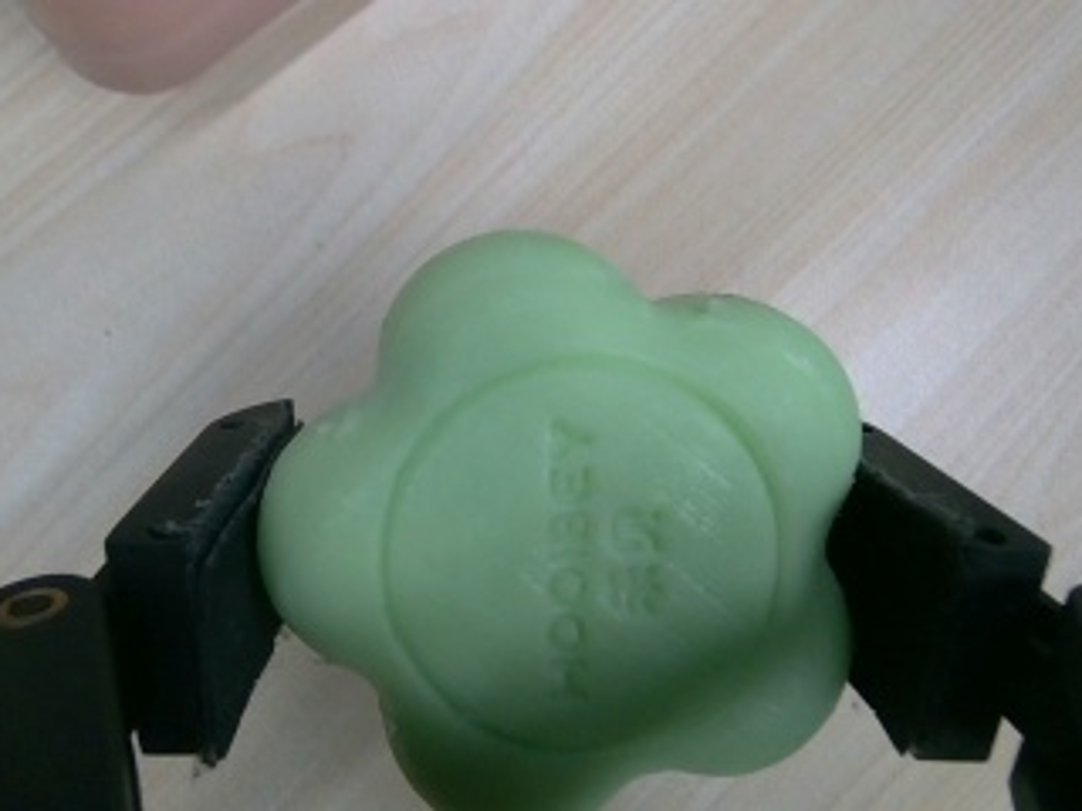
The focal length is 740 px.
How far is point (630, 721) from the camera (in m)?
0.073
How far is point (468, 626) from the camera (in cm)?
7.2
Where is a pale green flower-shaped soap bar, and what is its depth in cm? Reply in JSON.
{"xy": [546, 518], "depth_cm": 6.9}
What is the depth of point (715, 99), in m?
0.163
